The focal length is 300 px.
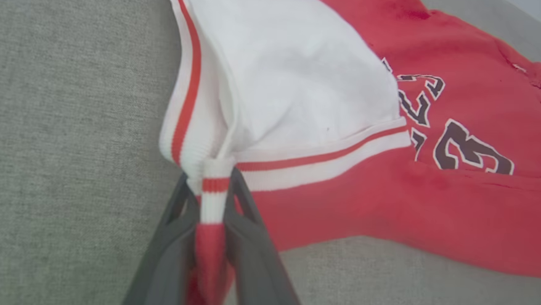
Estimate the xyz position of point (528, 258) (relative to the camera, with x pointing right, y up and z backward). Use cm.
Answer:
(20.7, -8.5, -26.5)

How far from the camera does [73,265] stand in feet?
0.396

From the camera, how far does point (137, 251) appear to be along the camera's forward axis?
13.4 centimetres

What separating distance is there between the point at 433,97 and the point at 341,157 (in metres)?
0.153

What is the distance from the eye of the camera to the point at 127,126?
0.482ft

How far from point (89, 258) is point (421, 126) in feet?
0.786

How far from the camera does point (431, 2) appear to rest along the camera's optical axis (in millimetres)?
330

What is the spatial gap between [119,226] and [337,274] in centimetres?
12.7

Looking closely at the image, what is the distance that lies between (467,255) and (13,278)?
281mm

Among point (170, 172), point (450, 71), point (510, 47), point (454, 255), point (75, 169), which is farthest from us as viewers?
point (510, 47)

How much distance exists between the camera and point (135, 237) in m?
0.135

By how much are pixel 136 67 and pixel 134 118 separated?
0.031m

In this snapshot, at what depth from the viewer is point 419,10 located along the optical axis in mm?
293

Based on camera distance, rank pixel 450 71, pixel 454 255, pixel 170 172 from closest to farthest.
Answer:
pixel 170 172 → pixel 454 255 → pixel 450 71

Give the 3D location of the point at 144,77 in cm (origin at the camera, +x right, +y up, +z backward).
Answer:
(-6.9, 4.1, -15.9)

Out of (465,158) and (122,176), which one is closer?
(122,176)

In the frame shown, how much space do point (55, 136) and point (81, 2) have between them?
8.1 centimetres

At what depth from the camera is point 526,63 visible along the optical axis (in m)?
0.371

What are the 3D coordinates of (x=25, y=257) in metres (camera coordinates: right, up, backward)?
(-0.103, -0.045, -0.113)

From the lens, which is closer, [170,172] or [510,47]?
[170,172]

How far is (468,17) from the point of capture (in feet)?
1.171

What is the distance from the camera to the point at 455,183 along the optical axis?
0.240 m
